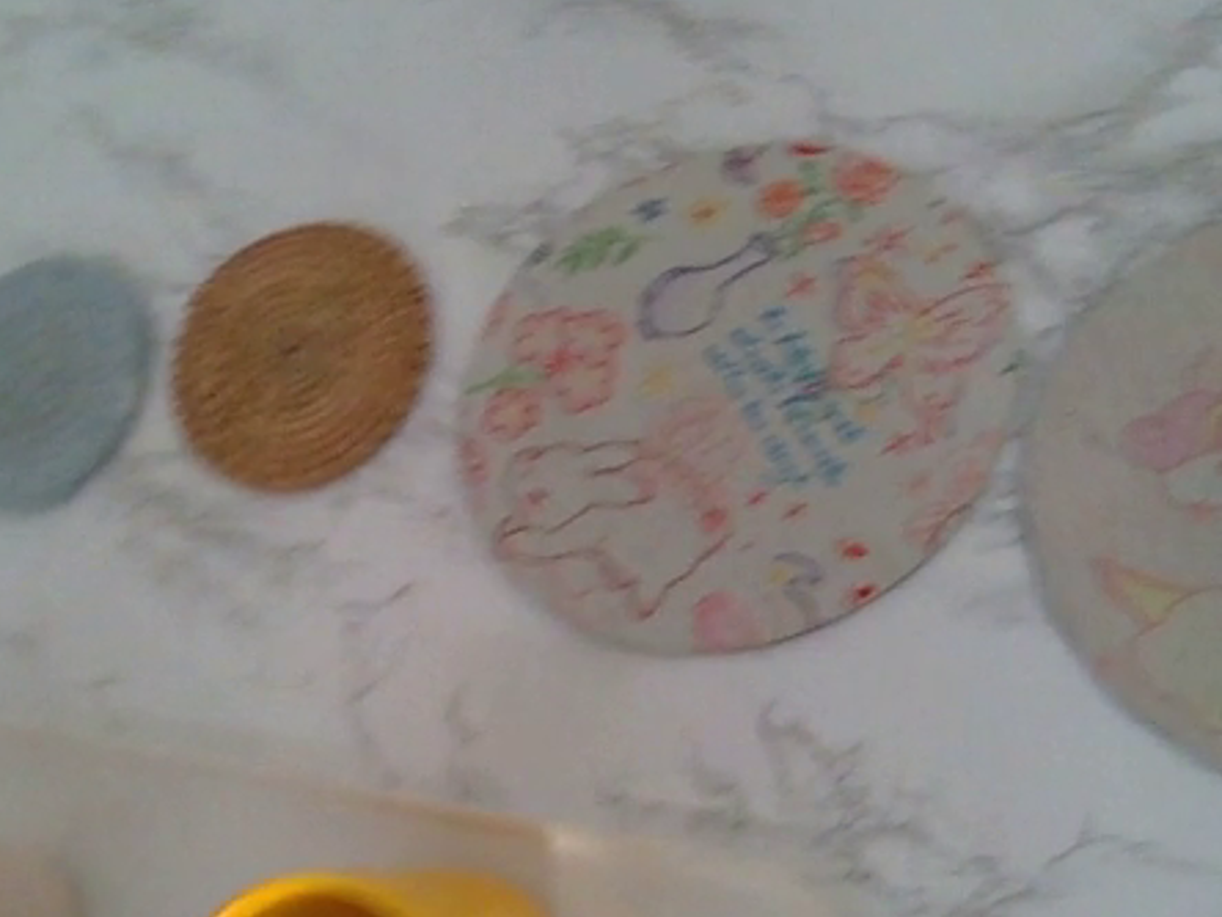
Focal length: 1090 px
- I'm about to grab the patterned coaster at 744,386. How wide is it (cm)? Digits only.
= 18.3
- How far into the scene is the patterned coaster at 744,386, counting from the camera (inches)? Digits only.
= 13.9
